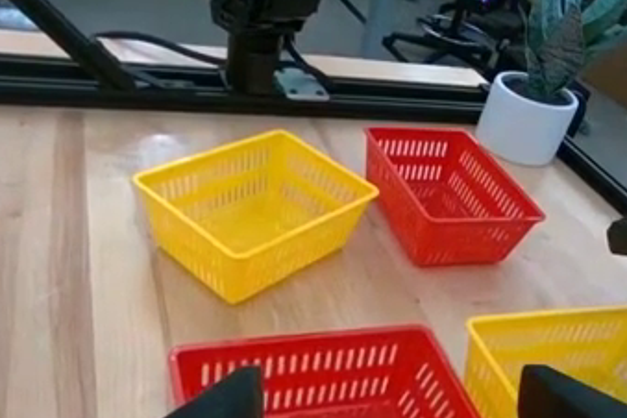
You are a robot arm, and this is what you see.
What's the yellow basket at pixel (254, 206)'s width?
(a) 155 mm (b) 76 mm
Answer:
(a) 155 mm
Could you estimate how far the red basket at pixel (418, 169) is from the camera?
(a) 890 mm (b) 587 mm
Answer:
(b) 587 mm
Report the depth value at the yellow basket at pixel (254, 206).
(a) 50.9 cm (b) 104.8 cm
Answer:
(a) 50.9 cm
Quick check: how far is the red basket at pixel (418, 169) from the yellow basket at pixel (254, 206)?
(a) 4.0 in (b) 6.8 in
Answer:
(b) 6.8 in
